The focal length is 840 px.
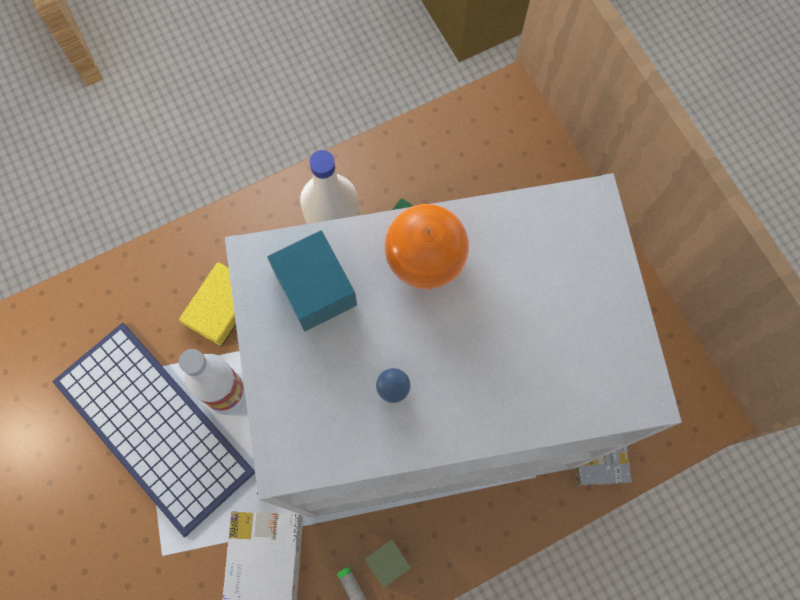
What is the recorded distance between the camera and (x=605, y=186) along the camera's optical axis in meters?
0.818

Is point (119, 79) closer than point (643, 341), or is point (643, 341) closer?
point (643, 341)

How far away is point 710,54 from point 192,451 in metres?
1.758

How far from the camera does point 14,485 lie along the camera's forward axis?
46.98 inches

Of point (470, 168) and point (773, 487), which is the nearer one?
point (470, 168)

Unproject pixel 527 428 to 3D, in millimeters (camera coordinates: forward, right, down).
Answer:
(751, 114, 115)

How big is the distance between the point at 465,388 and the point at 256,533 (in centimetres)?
49.2

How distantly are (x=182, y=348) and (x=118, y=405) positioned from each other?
4.77 inches

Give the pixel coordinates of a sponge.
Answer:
[212, 307]

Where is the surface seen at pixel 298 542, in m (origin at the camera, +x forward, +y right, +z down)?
(1.140, -0.138, 0.329)

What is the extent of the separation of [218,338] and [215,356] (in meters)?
0.127

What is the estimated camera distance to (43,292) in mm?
1274

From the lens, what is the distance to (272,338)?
77.3cm

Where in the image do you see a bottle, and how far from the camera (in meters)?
(213,381), 1.068 meters

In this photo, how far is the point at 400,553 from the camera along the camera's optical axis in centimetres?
112.9

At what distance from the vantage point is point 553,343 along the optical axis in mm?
774

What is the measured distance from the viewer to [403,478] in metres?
0.888

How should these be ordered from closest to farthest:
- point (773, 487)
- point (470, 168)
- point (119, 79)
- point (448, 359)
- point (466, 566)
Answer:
1. point (448, 359)
2. point (466, 566)
3. point (470, 168)
4. point (773, 487)
5. point (119, 79)

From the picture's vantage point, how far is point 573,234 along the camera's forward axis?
0.804 meters
